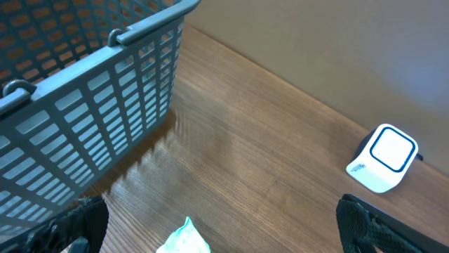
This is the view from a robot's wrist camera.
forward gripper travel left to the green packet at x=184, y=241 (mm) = 168
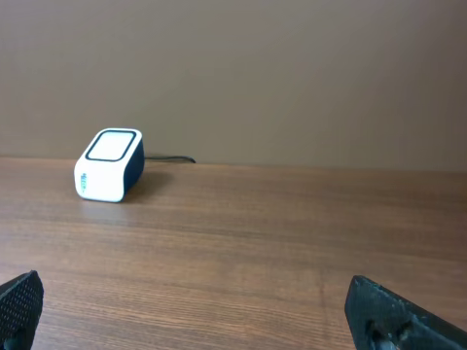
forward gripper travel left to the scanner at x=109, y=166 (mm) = 385
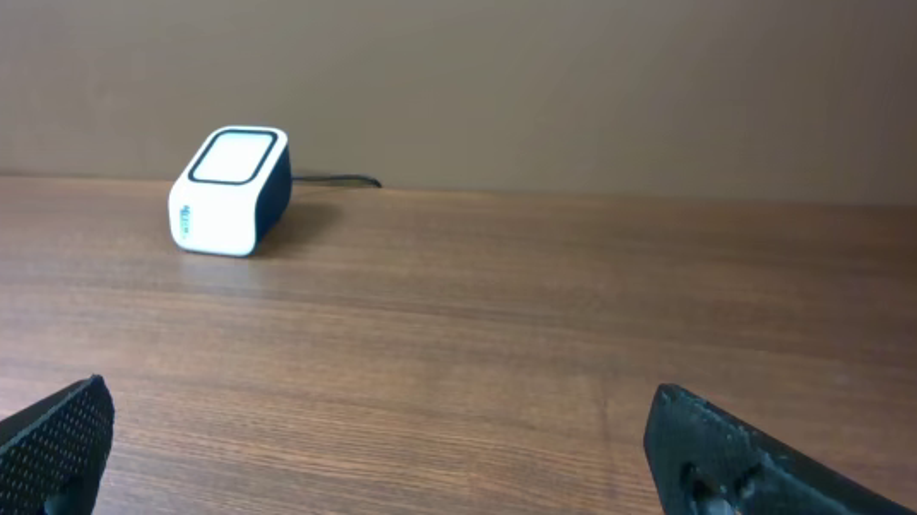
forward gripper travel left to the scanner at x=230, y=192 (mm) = 387
